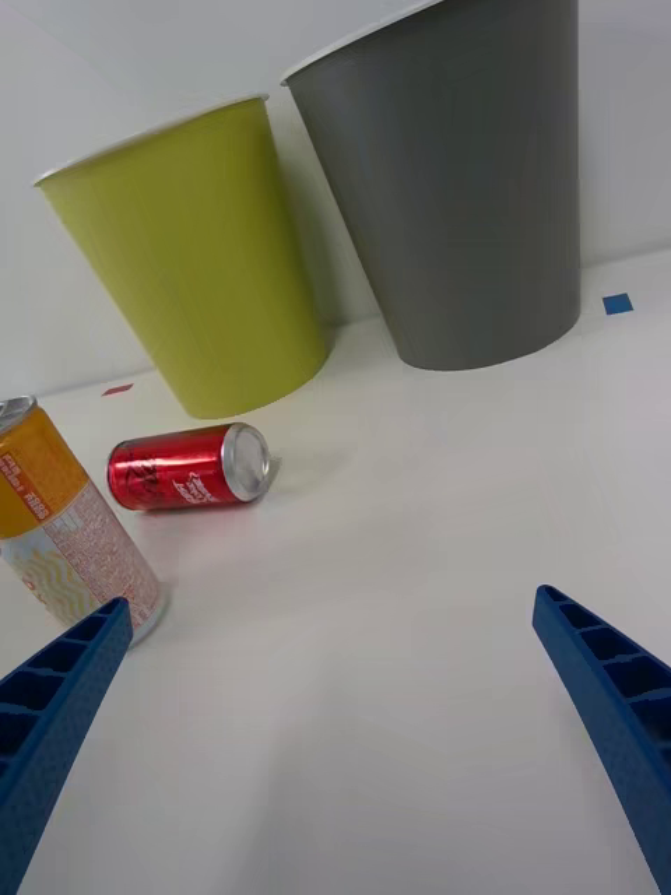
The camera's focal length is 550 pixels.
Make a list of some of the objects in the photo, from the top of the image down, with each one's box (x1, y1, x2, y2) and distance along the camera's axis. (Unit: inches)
dark gray bin: [285, 0, 580, 369], 13.0 in
yellow-green bin: [36, 96, 326, 418], 16.0 in
orange and white can: [0, 396, 165, 642], 9.7 in
red soda can: [108, 422, 270, 510], 13.3 in

